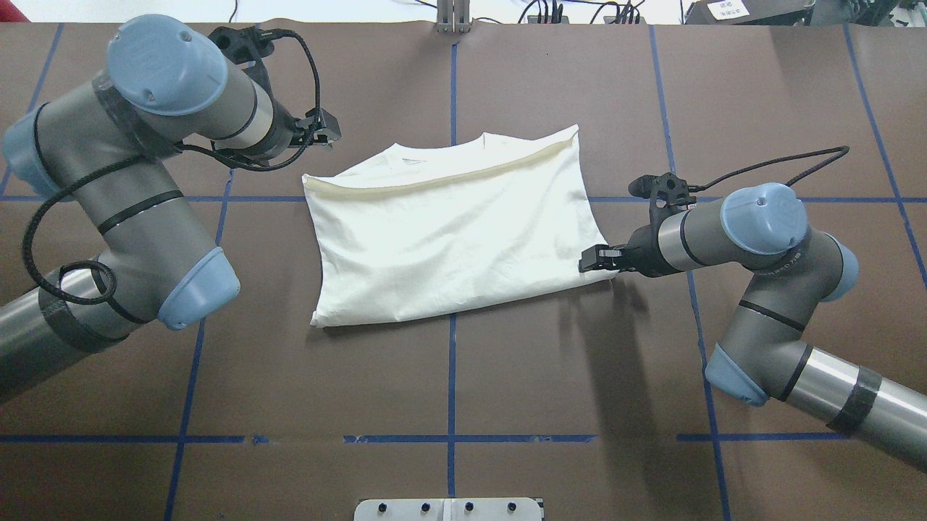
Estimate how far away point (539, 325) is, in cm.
82.2
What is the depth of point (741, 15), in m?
1.09
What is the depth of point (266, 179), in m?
0.90
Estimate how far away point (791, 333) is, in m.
0.59
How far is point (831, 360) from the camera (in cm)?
56.6
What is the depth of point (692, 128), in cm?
95.2
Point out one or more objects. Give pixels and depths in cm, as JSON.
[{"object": "black cables on back desk", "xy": [545, 9], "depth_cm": 113.7}]
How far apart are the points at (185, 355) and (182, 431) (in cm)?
11.4
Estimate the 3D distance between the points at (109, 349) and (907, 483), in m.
1.22
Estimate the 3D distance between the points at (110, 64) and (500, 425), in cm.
63.9
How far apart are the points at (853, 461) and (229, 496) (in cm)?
92.1
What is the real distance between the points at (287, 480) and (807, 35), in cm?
126.9
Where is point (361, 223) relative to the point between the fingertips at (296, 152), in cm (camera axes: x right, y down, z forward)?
6.1, 9.0, 14.8
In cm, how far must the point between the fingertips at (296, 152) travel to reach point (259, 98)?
21.1
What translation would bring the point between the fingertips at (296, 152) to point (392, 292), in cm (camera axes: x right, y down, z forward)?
12.0, 20.3, 9.8
